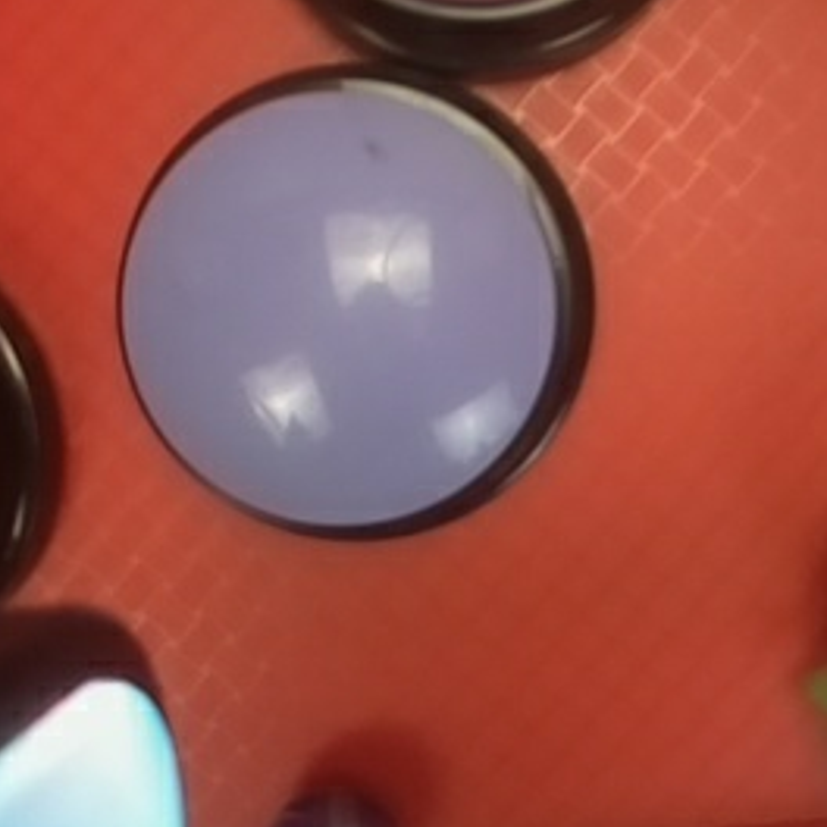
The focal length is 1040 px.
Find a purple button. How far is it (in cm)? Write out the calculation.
Pixel: (358, 277)
Opposite edges: (123, 302), (590, 302)
Span in pixels = 590 - 123 = 467 px
Physical span ≈ 7.7 cm
Distance from the camera = focal length * physical span / span in pixels = 1040 * 7.7 / 467 = 17.1 cm
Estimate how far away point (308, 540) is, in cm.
20.1
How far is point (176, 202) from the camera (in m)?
0.165
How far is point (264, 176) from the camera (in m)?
0.163
